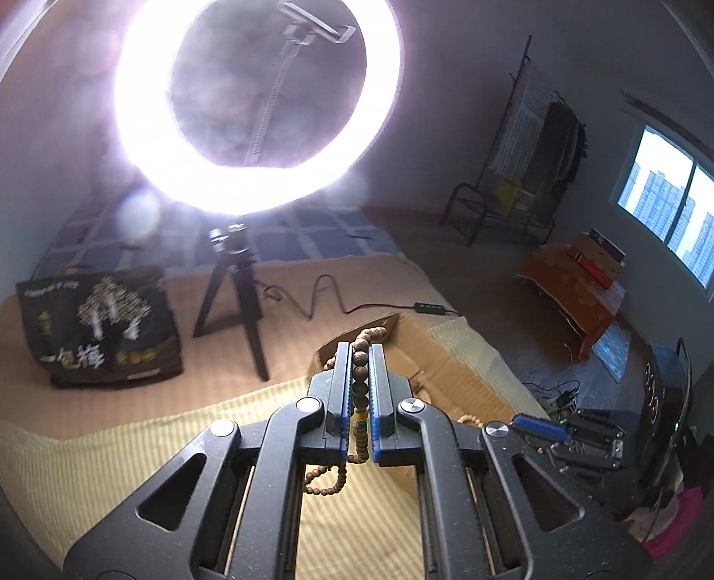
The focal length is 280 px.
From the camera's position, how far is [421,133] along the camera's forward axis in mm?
1686

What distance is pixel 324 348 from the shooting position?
32.5cm

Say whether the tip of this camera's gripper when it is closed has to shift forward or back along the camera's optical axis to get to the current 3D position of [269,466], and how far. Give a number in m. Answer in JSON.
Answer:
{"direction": "back", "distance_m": 0.078}

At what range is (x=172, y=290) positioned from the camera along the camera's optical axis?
402 millimetres

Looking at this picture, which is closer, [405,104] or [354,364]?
[354,364]

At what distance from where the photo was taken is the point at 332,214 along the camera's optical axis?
0.846 m

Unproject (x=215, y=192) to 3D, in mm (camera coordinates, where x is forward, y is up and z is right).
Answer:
(207, 77, -124)

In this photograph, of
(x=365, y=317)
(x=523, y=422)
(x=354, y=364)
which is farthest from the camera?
(x=365, y=317)

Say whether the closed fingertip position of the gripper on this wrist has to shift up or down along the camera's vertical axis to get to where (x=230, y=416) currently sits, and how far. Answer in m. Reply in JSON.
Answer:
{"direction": "down", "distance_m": 0.125}

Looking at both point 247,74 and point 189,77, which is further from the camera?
point 247,74

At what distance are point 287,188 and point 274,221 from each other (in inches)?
19.25

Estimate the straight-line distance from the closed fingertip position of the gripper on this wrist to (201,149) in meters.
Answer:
0.194

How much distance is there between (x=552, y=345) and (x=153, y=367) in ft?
5.106

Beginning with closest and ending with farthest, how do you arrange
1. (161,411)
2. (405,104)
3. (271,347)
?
(161,411), (271,347), (405,104)

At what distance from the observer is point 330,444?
2.64 inches

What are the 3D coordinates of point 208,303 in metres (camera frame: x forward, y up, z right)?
(0.322, -0.029, -0.196)

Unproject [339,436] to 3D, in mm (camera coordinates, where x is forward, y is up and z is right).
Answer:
(70, -44, -5)

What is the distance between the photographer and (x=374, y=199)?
1.900 meters

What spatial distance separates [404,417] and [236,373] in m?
0.321

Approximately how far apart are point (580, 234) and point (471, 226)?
926mm

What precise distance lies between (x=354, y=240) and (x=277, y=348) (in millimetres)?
421

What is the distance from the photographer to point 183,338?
340mm

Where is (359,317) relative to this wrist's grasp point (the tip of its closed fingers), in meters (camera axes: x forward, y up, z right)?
(0.353, -0.029, 0.003)

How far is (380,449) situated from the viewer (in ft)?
0.210

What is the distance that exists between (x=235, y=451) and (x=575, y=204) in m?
3.240

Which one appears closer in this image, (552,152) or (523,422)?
(523,422)

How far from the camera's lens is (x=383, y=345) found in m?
0.430
